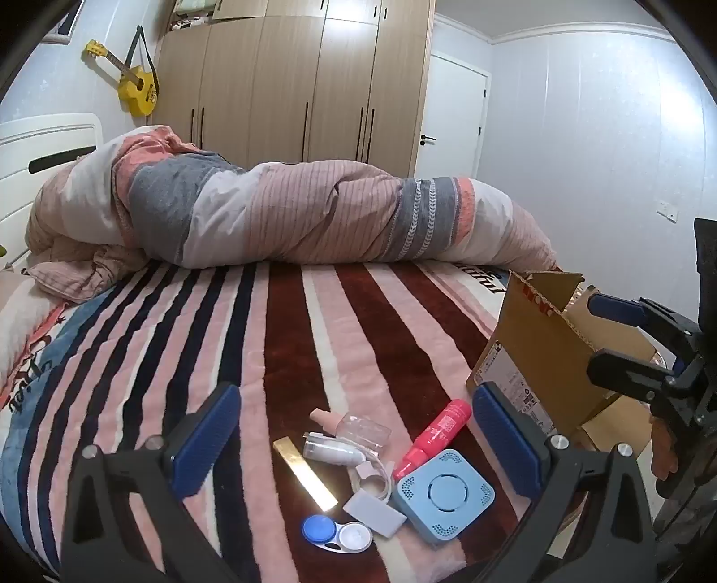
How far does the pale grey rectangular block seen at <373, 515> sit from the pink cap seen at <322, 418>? 120 mm
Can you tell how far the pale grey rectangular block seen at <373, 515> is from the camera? 190 mm
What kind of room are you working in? A bedroom
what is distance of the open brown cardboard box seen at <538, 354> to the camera 212 mm
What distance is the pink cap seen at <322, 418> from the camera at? 277 mm
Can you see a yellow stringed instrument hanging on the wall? Yes, on the left wall
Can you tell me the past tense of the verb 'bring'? Brought
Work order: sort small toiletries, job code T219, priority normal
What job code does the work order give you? T219
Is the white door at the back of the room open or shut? Shut
